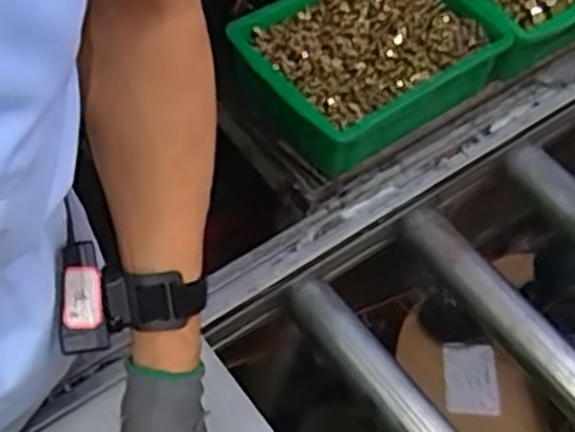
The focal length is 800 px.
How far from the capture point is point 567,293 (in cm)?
95.8

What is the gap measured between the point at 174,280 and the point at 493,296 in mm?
400

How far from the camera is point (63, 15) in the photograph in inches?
12.30

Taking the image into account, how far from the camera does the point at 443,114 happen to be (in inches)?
34.21

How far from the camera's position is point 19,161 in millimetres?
331

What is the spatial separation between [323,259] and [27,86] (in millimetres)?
490

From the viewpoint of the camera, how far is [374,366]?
72.3 cm

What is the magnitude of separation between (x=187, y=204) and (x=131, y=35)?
0.099m

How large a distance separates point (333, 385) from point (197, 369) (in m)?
0.664

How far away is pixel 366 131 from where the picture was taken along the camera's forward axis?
2.532 feet

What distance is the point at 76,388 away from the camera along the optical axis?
66.8 centimetres

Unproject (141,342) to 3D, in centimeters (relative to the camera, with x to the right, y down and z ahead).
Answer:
(-9.2, 8.0, 49.5)

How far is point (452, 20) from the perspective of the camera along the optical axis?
2.793ft

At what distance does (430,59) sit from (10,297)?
517mm

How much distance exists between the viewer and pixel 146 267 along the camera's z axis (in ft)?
1.587

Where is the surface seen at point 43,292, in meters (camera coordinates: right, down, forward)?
(-0.149, 0.047, 0.480)

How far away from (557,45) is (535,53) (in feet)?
0.097

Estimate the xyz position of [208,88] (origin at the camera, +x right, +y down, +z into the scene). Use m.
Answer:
(-0.046, -0.073, 0.474)
